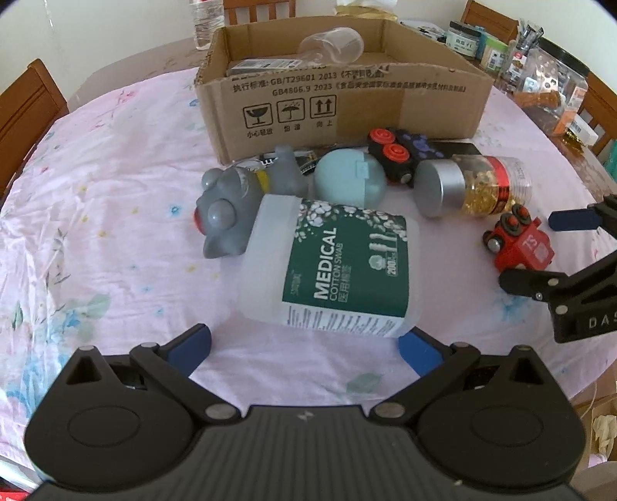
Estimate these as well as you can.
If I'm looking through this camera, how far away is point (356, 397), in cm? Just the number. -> 13.2
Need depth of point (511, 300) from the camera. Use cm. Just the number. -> 15.7
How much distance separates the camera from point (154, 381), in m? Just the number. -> 0.072
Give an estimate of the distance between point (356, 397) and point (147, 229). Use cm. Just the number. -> 17.7
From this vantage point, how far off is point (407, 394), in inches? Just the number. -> 2.6
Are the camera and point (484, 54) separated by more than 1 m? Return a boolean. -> False
